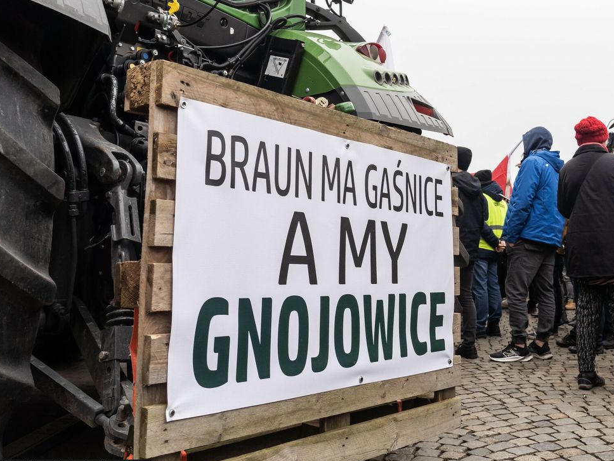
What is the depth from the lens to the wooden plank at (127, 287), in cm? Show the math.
Opposite edges: (129, 260), (126, 309)
Physical span across the line of sight ~ 15.4 cm
Span in pixels = sqrt((129 - 126)**2 + (309 - 260)**2) = 49 px
Focal length ~ 630 px
Depth = focal length * physical span / span in pixels = 630 * 15.4 / 49 = 198.0 cm
